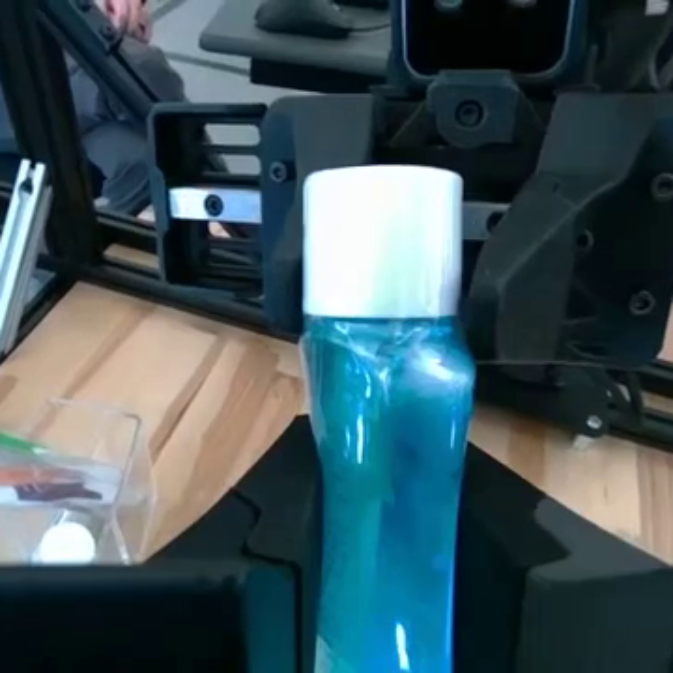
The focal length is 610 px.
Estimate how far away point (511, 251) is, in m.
0.092
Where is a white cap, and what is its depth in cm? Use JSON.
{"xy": [382, 238], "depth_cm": 8.5}
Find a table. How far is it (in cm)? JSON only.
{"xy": [229, 402], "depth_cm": 43.4}
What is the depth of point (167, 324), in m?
0.483
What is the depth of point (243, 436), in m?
0.414
